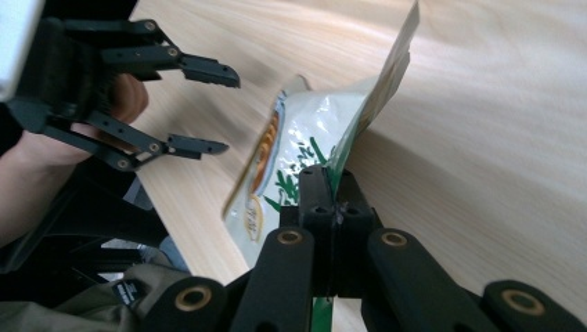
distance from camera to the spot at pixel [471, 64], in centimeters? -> ~15.8 cm
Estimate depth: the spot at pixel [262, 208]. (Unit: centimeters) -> ~18.7 cm
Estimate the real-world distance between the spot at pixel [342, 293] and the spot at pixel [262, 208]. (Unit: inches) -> ~4.4 in
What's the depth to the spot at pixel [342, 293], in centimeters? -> ~8.0 cm
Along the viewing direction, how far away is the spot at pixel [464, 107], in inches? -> ~6.1 in
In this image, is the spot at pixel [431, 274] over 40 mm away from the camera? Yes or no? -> yes
